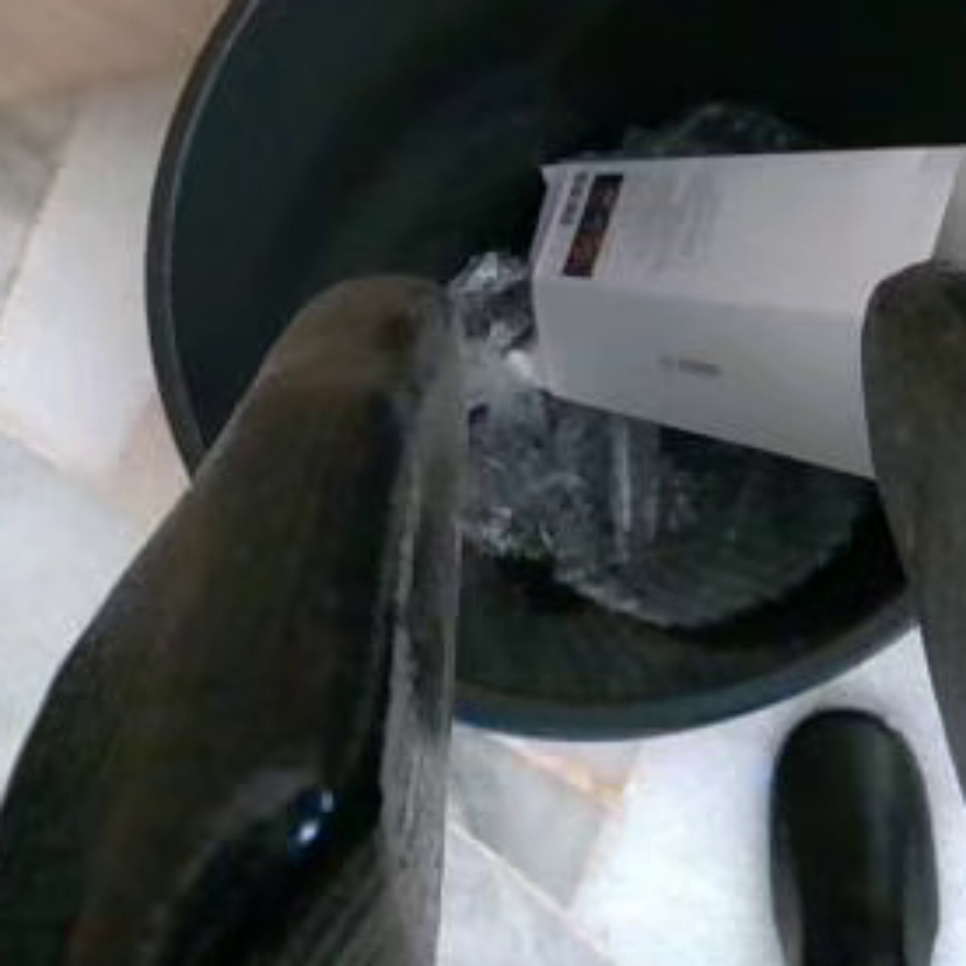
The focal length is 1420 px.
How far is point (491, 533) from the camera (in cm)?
62.9
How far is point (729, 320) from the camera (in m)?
0.54
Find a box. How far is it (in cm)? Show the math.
Position in the image: (701, 285)
Edges: (776, 154), (788, 455)
Apparent span = sqrt((788 - 776)^2 + (455 - 154)^2) = 301 px
Real span ≈ 11.5 cm
Depth = focal length * real span / apparent span = 1420 * 11.5 / 301 = 54.3 cm
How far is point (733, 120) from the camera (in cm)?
60.8
